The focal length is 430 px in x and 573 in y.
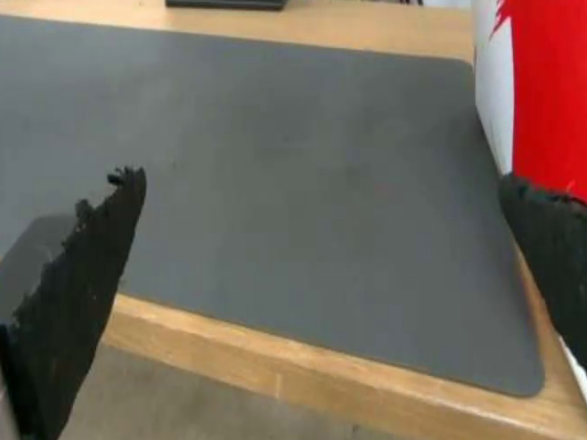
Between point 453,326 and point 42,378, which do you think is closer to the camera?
point 42,378

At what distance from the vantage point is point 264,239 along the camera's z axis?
311 mm

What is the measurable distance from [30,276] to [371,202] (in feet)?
0.926

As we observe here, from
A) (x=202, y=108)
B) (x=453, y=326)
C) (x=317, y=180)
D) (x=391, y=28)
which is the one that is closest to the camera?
(x=453, y=326)

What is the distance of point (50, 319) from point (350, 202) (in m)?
0.274

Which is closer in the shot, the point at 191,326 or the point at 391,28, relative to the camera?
the point at 191,326

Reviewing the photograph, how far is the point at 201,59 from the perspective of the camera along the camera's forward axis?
0.554 meters

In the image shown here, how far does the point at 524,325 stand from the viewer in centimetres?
25.9

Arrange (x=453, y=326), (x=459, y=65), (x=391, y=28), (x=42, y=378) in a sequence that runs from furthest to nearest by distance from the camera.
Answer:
1. (x=391, y=28)
2. (x=459, y=65)
3. (x=453, y=326)
4. (x=42, y=378)

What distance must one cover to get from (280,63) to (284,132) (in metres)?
0.154

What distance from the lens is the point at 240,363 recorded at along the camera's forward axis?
26.3cm

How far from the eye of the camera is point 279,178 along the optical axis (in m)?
0.365

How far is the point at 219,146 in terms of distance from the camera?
399mm

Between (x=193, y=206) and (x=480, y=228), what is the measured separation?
8.42 inches

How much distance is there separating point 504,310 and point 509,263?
37 millimetres

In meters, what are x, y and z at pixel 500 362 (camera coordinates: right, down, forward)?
(0.112, 0.058, 0.242)

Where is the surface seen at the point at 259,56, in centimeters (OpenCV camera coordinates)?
(-4.5, -16.1, 56.8)

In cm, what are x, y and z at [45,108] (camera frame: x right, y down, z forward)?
(-26.0, -8.8, 45.0)

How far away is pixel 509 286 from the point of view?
0.280 m

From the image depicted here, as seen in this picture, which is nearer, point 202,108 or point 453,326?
point 453,326

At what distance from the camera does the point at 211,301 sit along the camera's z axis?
0.893ft

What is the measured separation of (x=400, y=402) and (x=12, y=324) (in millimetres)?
203

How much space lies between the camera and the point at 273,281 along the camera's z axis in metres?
0.284
